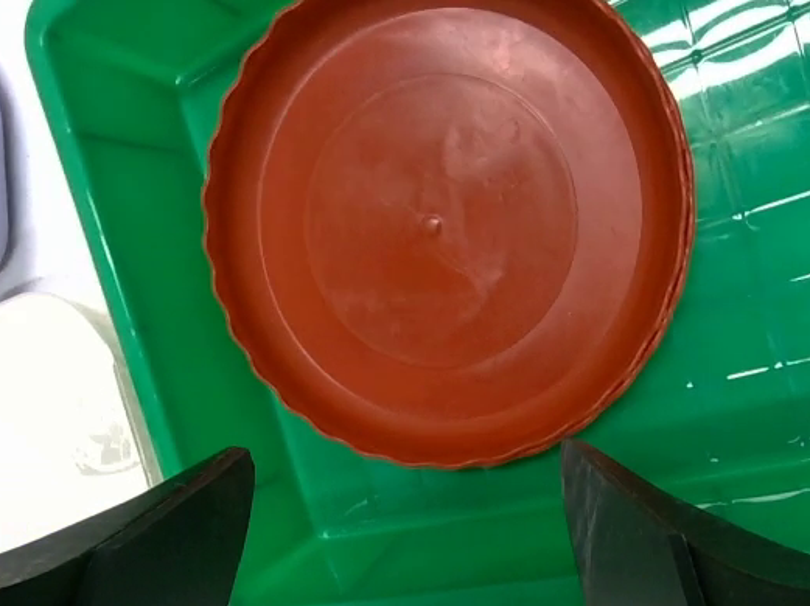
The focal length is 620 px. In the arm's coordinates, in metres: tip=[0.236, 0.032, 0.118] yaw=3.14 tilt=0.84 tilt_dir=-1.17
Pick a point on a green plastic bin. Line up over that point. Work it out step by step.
Green plastic bin: pixel (771, 412)
Going straight down, the gripper lands at: (508, 404)
Offset right in the image ≈ 0.086 m
Offset up in the image ≈ 0.000 m
Image right, in the arm's axes = (cos(yaw), sin(yaw)) = (cos(3.14), sin(3.14)) = (-1.000, 0.002)
Image up, in the arm's axes = (-sin(yaw), cos(yaw)) = (-0.002, -1.000)
Move = offset right * image right + offset up * image up = 0.086 * (-1.000, 0.002) + 0.000 * (-0.002, -1.000) = (-0.086, 0.000) m
Goal = tip + move = (0.236, 0.032) + (-0.086, 0.000) = (0.150, 0.032) m
Length of the move = sqrt((-0.086)^2 + 0.000^2) = 0.086 m
Lined up before moving (within 0.02 m)? 0.086 >= 0.02, so no
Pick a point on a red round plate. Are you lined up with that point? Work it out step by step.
Red round plate: pixel (450, 190)
Going straight down, the gripper lands at: (508, 404)
Offset right in the image ≈ -0.021 m
Offset up in the image ≈ 0.078 m
Image right, in the arm's axes = (cos(yaw), sin(yaw)) = (cos(3.14), sin(3.14)) = (-1.000, 0.002)
Image up, in the arm's axes = (-sin(yaw), cos(yaw)) = (-0.002, -1.000)
Move = offset right * image right + offset up * image up = -0.021 * (-1.000, 0.002) + 0.078 * (-0.002, -1.000) = (0.021, -0.078) m
Goal = tip + move = (0.236, 0.032) + (0.021, -0.078) = (0.257, -0.046) m
Length of the move = sqrt(0.021^2 + (-0.078)^2) = 0.081 m
Lined up (within 0.02 m)? 0.081 >= 0.02, so no
